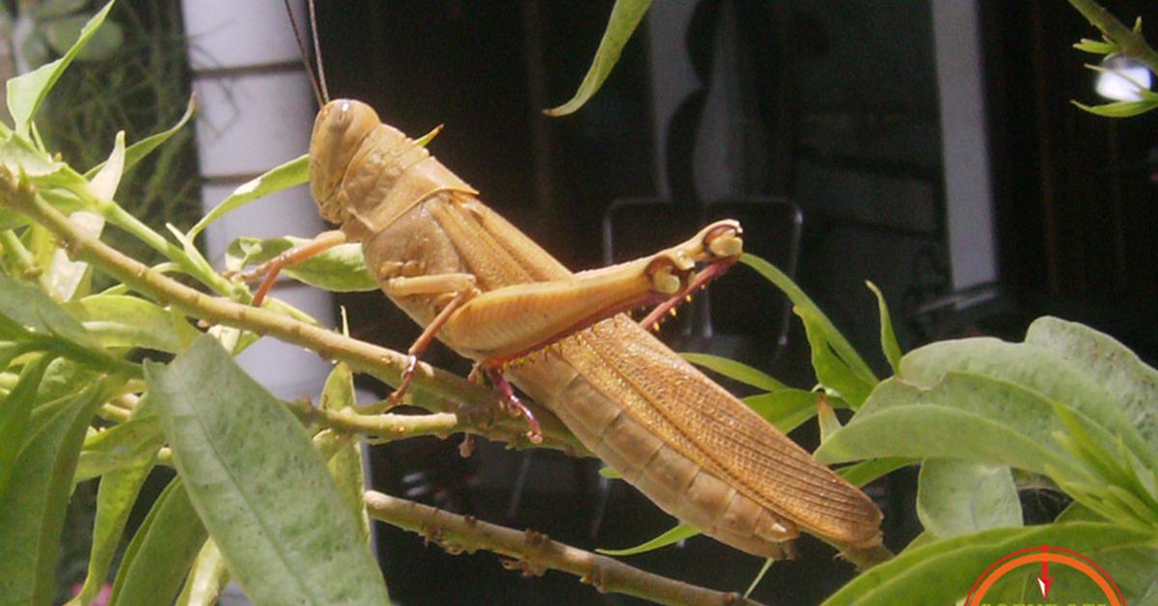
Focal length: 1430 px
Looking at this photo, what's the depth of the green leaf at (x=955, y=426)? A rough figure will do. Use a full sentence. In camera coordinates, the green leaf at (x=955, y=426) has a depth of 14 cm.
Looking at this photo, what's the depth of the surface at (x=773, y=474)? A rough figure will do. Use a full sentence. In camera coordinates, the surface at (x=773, y=474) has a depth of 18 cm.
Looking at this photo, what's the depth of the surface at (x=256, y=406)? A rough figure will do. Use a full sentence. In camera coordinates, the surface at (x=256, y=406) has a depth of 14 cm.
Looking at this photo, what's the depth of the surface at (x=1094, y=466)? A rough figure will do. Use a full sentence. In camera coordinates, the surface at (x=1094, y=466) has a depth of 14 cm.
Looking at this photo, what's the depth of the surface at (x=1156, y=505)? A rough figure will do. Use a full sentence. In camera coordinates, the surface at (x=1156, y=505) has a depth of 14 cm.
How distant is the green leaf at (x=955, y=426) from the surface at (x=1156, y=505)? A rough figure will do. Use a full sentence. Taking depth into account, the surface at (x=1156, y=505) and the green leaf at (x=955, y=426) are 2 cm apart.
